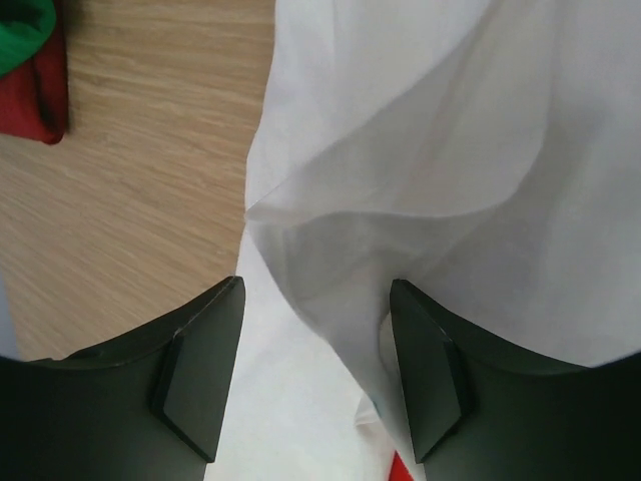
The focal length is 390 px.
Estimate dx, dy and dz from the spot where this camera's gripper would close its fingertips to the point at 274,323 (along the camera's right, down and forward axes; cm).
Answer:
(-2.1, 2.5, 5.2)

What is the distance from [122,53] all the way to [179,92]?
1.97 inches

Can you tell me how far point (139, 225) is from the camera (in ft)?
0.819

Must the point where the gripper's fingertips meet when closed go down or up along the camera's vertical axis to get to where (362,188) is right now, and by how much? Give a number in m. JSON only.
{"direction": "up", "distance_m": 0.037}

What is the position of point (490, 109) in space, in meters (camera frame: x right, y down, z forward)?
(0.053, -0.041, 0.122)

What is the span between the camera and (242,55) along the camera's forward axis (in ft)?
0.556

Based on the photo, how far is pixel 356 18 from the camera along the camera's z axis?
0.451 ft

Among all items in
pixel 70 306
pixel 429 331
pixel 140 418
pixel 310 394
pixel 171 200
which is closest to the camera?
pixel 140 418

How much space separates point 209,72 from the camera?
0.183 m

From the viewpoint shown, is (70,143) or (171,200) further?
(70,143)

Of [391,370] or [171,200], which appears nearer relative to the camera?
[391,370]

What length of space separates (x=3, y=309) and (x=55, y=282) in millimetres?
176

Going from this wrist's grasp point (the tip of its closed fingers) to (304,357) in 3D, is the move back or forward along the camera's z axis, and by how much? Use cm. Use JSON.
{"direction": "forward", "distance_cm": 4.6}

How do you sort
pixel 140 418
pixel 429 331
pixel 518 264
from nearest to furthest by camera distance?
pixel 140 418 < pixel 429 331 < pixel 518 264

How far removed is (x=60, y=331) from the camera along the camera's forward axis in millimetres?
376

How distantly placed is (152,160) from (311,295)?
135 millimetres

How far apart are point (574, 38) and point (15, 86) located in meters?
0.288

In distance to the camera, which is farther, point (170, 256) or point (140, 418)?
point (170, 256)

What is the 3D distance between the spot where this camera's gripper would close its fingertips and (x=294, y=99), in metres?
0.073

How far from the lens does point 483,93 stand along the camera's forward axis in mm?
122

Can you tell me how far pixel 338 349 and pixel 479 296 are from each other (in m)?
0.055

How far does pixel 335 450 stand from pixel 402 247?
12.6cm

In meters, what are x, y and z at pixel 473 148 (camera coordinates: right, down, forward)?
(0.049, -0.030, 0.128)

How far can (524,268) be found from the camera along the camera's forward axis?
129 millimetres

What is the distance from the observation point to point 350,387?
0.185 metres

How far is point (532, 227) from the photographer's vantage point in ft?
0.407

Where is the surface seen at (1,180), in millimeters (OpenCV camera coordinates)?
(-296, -55, 358)
